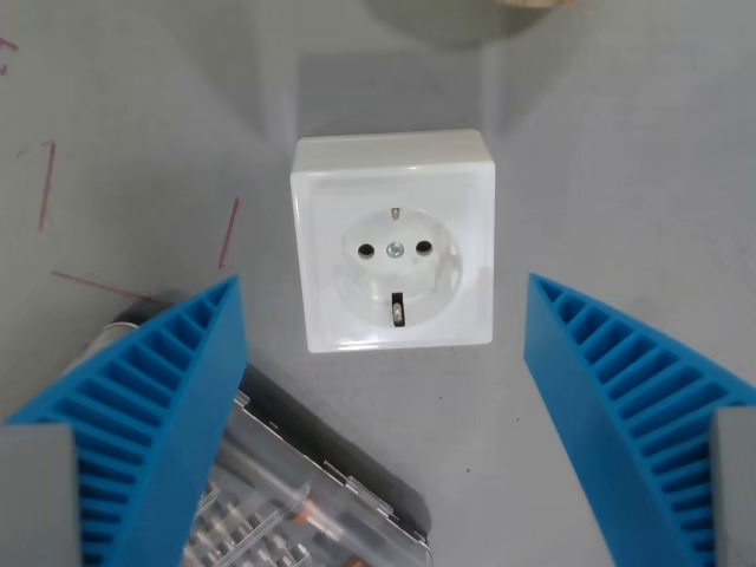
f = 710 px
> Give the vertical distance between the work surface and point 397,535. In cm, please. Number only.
1.7
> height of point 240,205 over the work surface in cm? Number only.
0.0
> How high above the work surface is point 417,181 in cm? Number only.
4.7
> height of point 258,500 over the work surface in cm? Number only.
1.9
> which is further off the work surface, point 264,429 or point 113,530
point 113,530
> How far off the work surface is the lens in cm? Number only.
25.2
